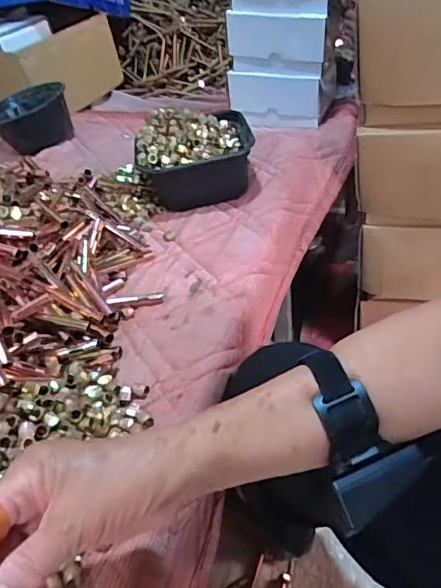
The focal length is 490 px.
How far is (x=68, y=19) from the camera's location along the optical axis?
1042 millimetres

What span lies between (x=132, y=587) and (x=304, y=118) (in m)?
0.773

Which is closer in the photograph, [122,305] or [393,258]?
[122,305]

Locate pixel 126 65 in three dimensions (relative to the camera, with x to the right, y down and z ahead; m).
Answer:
(-0.216, -0.539, 1.177)

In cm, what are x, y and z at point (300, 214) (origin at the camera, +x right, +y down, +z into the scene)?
(12.5, -12.2, 74.3)

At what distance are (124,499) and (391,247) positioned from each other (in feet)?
2.248

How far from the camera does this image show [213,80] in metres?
1.113

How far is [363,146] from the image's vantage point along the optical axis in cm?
71.6

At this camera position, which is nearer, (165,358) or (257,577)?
(165,358)

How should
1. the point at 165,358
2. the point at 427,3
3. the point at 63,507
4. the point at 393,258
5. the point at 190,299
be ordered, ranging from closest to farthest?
the point at 63,507 → the point at 165,358 → the point at 190,299 → the point at 427,3 → the point at 393,258

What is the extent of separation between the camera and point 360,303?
0.942 m

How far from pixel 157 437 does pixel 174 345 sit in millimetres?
209

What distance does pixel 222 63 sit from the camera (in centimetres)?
111.4

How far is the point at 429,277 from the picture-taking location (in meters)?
0.848

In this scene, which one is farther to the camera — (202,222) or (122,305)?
(202,222)

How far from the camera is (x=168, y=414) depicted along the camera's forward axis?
44.9 cm

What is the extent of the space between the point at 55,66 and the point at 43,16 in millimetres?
100

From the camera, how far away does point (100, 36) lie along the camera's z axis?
3.556 ft

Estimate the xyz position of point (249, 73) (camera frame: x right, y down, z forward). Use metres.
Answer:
(0.054, -0.392, 0.866)

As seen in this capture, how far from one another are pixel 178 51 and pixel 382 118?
62.0 cm

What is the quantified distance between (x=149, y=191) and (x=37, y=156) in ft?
1.004

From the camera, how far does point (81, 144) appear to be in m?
0.930

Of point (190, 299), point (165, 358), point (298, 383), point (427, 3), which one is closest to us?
point (298, 383)
